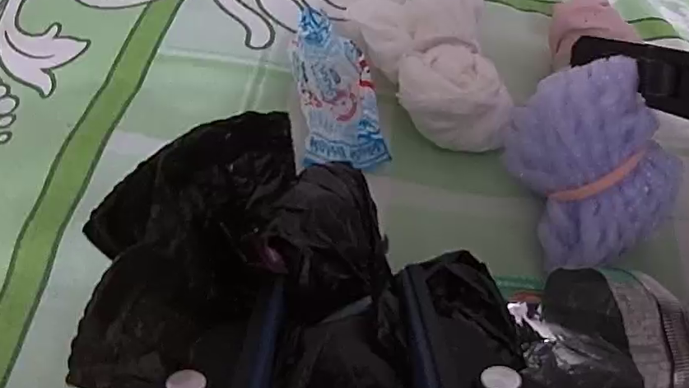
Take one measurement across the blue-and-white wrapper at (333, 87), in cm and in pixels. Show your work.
Real size ~ 2.7 cm
Edges: (297, 91), (372, 84)
Size in the image = sqrt((372 - 297)**2 + (91 - 84)**2) = 75 px
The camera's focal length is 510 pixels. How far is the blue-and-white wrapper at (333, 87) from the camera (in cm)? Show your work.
Distance from the camera = focal length * real size / size in the image = 510 * 2.7 / 75 = 18.4 cm
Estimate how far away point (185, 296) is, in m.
0.092
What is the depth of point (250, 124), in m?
0.119
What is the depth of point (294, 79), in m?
0.194
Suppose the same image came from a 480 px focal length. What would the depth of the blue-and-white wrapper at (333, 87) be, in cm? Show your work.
Distance from the camera = focal length * real size / size in the image = 480 * 2.7 / 75 = 17.3 cm
